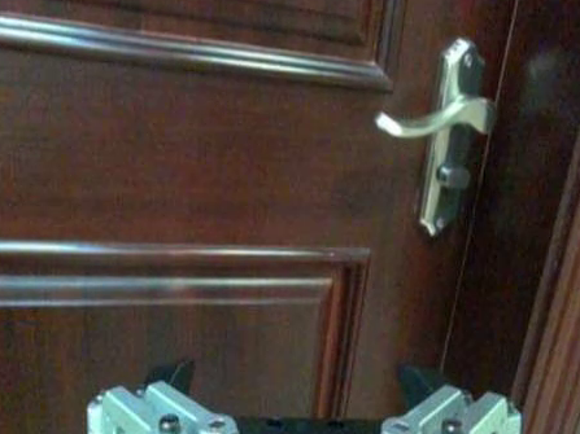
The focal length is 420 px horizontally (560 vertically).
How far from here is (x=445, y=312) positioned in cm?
48.0

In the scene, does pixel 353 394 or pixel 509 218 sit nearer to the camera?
pixel 509 218

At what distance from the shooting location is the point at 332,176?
1.324 ft

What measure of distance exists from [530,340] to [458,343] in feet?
0.302

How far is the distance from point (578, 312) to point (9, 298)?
49.9 cm

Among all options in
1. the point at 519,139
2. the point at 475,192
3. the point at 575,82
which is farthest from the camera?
the point at 475,192

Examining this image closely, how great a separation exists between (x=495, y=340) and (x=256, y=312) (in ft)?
0.788

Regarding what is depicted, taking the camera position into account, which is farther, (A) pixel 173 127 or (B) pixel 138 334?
(B) pixel 138 334

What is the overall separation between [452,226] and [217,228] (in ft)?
0.810

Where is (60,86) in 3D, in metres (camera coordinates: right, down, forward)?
(-0.183, -0.078, 0.326)

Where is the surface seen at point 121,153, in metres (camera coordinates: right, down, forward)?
(-0.144, -0.040, 0.351)

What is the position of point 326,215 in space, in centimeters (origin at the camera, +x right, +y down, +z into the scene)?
(3.5, -0.1, 41.3)

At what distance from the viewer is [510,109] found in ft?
1.354

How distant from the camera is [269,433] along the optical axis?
139mm

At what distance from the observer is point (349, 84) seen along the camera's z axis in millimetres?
385

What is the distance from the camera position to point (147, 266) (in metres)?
0.380

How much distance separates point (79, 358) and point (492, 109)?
41.2 cm

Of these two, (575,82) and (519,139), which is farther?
(519,139)

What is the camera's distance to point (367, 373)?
476 mm

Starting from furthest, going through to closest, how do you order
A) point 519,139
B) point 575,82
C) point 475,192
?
point 475,192
point 519,139
point 575,82

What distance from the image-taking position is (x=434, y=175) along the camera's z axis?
0.425 metres

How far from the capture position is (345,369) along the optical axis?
0.467 meters

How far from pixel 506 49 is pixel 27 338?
19.42 inches
